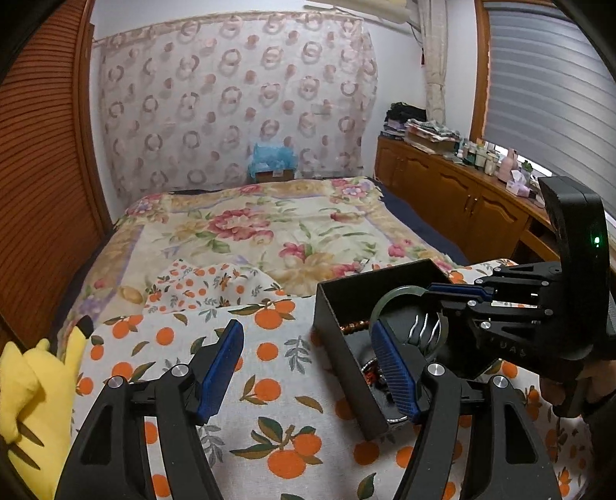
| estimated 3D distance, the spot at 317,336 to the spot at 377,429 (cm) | 11 |
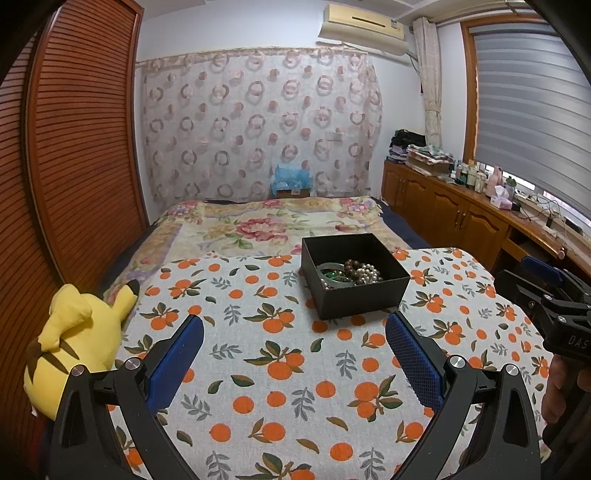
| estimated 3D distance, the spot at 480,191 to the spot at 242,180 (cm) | 207 |
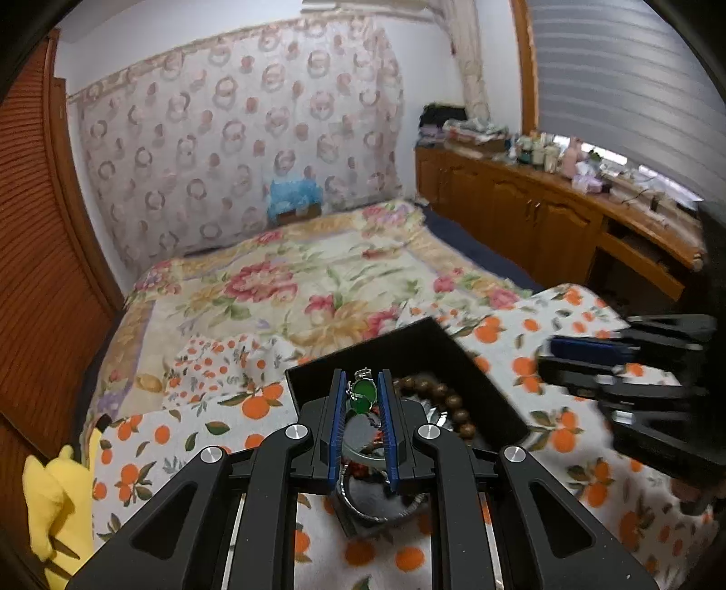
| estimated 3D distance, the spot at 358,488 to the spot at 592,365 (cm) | 17 |
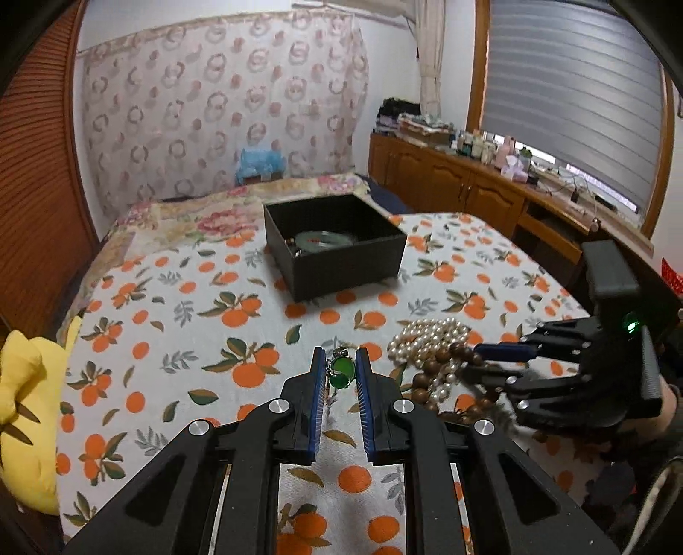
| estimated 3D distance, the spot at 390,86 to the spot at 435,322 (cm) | 241 |
